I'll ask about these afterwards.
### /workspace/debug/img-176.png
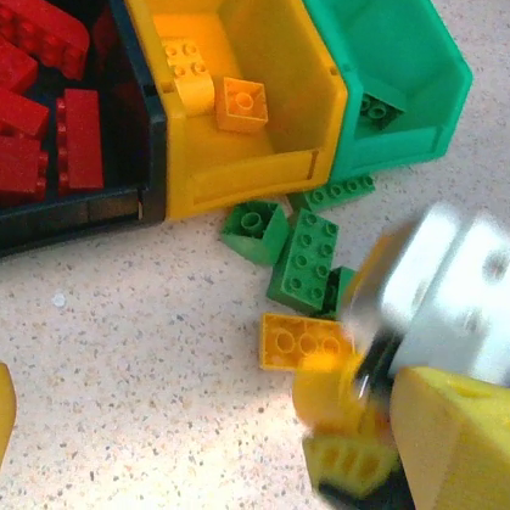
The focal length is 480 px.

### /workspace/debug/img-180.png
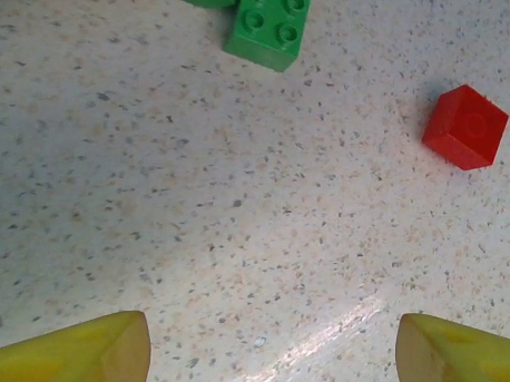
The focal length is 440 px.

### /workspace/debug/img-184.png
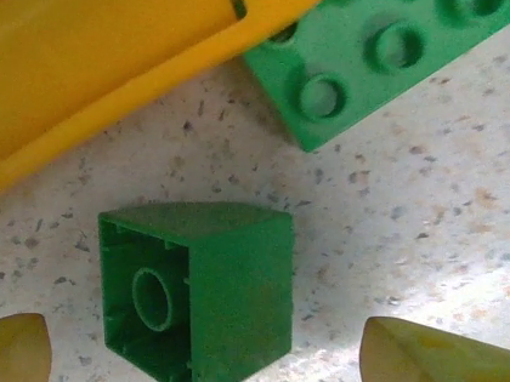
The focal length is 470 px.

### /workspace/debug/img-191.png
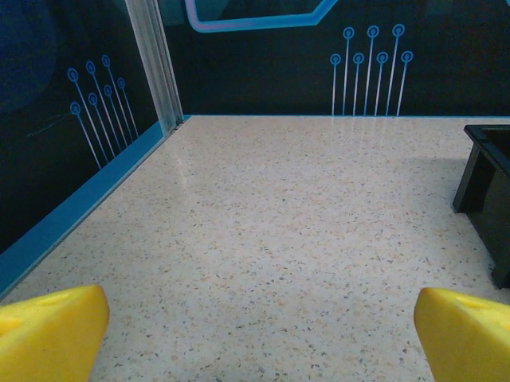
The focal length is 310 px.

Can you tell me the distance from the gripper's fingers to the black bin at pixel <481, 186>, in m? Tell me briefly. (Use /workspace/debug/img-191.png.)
Distance is 0.271 m.

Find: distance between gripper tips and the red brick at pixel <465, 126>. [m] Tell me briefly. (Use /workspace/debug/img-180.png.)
The gap is 0.170 m.

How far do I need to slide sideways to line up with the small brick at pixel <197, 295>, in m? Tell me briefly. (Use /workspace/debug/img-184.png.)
Approximately 0.001 m to the left.

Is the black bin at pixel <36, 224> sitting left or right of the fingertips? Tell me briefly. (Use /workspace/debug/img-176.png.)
Left, that's it.

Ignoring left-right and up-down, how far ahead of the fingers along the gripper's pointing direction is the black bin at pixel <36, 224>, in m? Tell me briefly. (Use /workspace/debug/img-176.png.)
Roughly 0.146 m.

